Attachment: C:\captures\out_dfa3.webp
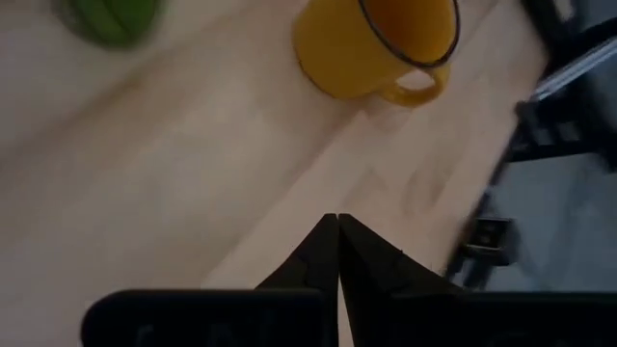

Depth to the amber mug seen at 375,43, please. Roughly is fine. about 228 mm
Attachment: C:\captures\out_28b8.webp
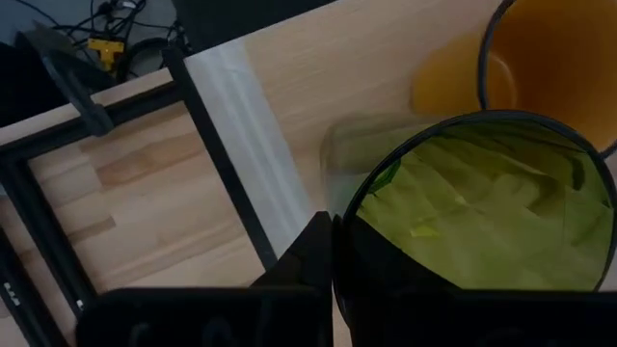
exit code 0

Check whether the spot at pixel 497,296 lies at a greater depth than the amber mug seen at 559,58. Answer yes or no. no
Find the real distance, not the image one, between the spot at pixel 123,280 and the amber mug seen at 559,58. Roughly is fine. about 474 mm
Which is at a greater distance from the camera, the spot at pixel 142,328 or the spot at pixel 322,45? the spot at pixel 322,45
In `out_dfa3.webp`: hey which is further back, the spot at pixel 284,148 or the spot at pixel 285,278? the spot at pixel 284,148
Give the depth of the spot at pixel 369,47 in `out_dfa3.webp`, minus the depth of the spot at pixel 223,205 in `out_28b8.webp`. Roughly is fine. -149 mm
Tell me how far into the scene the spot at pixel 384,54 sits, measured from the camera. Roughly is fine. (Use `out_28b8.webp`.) about 249 mm
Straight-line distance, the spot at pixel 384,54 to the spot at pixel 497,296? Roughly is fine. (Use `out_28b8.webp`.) about 245 mm
